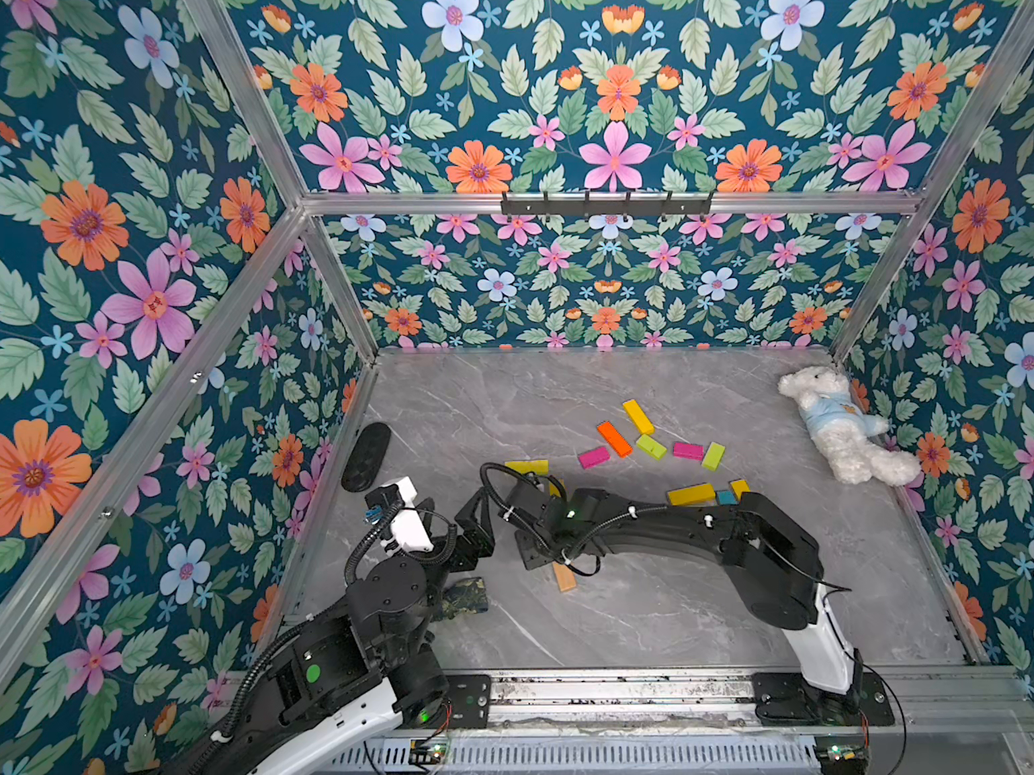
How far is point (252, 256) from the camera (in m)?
0.833
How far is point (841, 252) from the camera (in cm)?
105.3
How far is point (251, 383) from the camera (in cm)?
85.1
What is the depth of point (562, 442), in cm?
105.9
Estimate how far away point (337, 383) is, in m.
1.137
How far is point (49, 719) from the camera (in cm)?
52.4
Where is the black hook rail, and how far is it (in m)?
(628, 206), 0.935 m
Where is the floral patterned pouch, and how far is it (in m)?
(474, 596), 0.834 m
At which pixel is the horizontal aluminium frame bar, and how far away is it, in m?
(309, 203), 0.947 m
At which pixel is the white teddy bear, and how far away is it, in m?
(829, 407), 0.992 m
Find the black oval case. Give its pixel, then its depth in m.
(368, 452), 1.008 m
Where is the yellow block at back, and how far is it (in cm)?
(636, 414), 109.5 cm
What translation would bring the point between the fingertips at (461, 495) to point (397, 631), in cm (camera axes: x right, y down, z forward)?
-1.9, 9.7, -18.7
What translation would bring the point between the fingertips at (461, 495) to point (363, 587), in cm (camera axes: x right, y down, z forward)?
-4.5, 4.5, -20.6
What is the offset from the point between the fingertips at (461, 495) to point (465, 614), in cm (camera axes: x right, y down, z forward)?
-3.1, 23.2, 15.3
